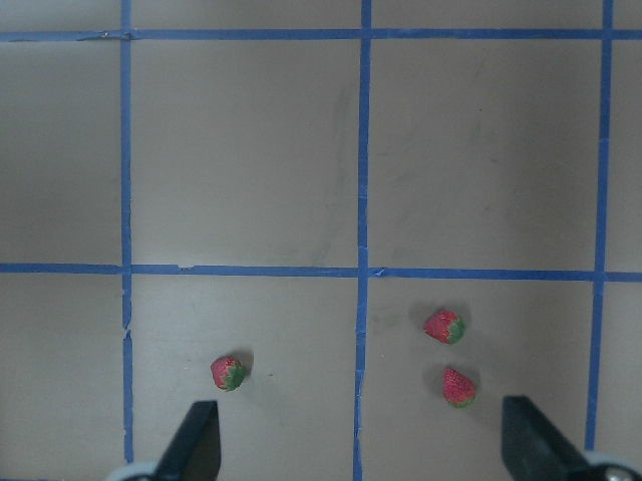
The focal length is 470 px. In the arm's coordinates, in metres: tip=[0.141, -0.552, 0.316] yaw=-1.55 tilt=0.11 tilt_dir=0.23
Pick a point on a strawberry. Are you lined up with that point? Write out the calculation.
Strawberry: pixel (444, 326)
Going straight down, the gripper lands at: (345, 299)
Gap right in the picture ≈ 0.095 m
Gap up in the picture ≈ -0.025 m
Picture right, in the arm's axes = (cos(yaw), sin(yaw)) = (cos(-1.55), sin(-1.55)) = (0.021, -1.000)
Picture up, in the arm's axes = (-sin(yaw), cos(yaw)) = (1.000, 0.021)
Move = gap right · picture right + gap up · picture up = 0.095 · (0.021, -1.000) + (-0.025) · (1.000, 0.021) = (-0.023, -0.096) m
Target = tip + move = (0.141, -0.552) + (-0.023, -0.096) = (0.118, -0.648) m
Distance to move = √((-0.023)² + (-0.096)²) = 0.099 m
Lined up (within 0.02 m)? 0.099 ≥ 0.02, so no
